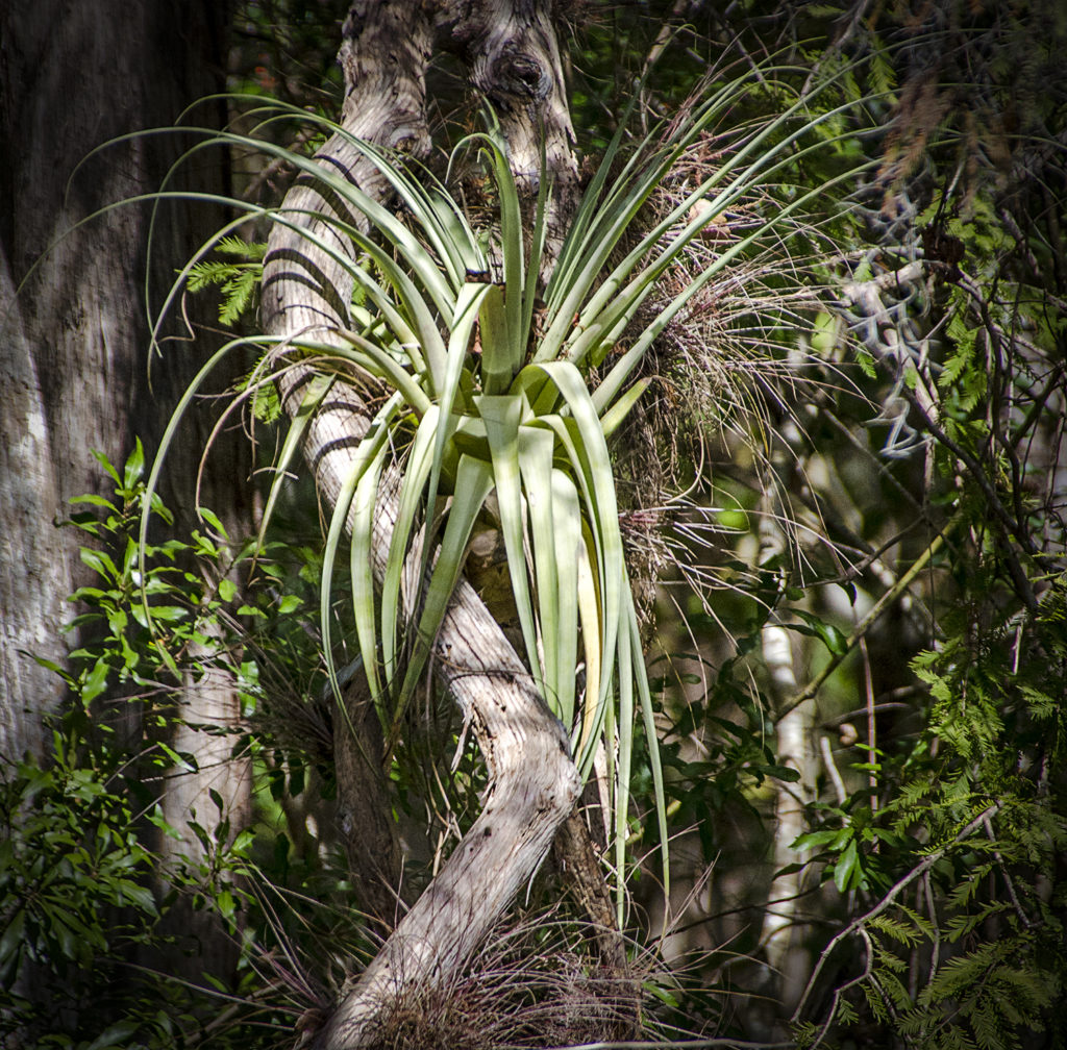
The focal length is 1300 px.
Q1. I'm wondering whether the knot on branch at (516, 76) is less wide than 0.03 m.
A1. No

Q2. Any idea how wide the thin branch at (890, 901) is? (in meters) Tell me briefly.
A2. To fit around the thin branch at (890, 901), the fingers should spread 0.01 m.

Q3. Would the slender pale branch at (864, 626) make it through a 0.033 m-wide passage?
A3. Yes

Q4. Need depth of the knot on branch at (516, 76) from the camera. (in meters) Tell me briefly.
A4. The range from the camera to the knot on branch at (516, 76) is 1.28 m.

